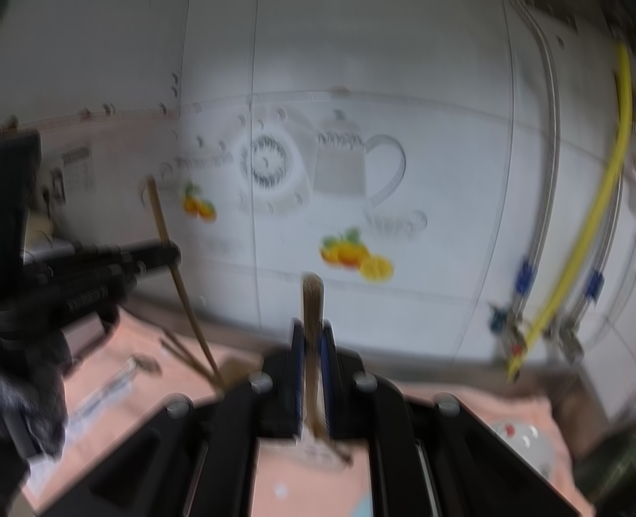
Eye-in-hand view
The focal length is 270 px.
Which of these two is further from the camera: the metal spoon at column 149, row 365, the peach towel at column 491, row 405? The metal spoon
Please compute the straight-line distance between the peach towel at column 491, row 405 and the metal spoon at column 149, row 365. Around 64.5 centimeters
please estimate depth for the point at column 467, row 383 Around 36.5 centimeters
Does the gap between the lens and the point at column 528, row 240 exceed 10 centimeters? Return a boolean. True
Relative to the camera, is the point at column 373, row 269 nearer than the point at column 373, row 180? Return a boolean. False
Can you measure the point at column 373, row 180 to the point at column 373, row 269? Around 11.7 centimeters
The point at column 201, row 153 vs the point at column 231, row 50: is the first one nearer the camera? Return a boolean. False
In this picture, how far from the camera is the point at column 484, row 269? Around 31.5 centimeters
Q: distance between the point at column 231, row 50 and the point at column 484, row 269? Around 45.3 centimeters
